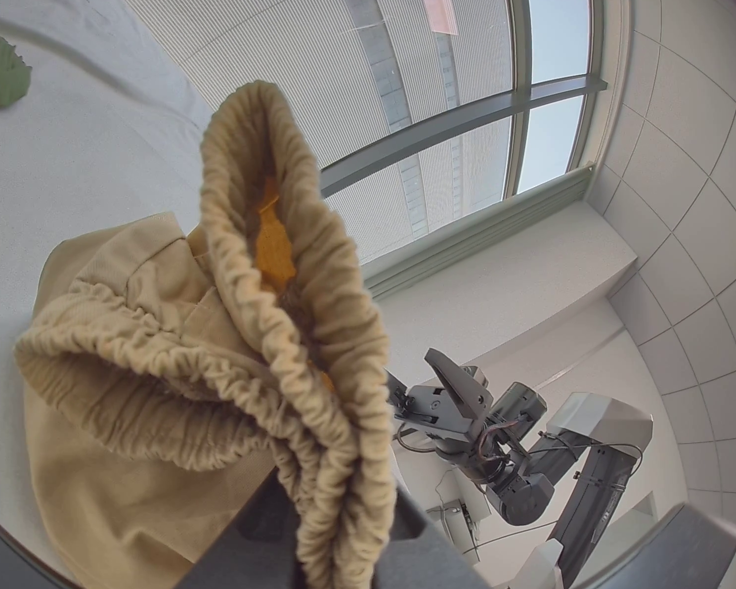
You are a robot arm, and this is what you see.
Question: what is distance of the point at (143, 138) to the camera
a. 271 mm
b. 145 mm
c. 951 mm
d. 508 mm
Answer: a.

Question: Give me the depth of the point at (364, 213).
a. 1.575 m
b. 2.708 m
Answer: a.

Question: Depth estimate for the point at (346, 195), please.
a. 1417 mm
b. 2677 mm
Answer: a.

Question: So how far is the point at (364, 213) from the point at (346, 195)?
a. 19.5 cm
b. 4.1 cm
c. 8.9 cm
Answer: a.

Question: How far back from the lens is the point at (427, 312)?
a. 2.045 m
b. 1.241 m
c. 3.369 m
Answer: a.

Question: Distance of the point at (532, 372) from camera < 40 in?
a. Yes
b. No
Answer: b.

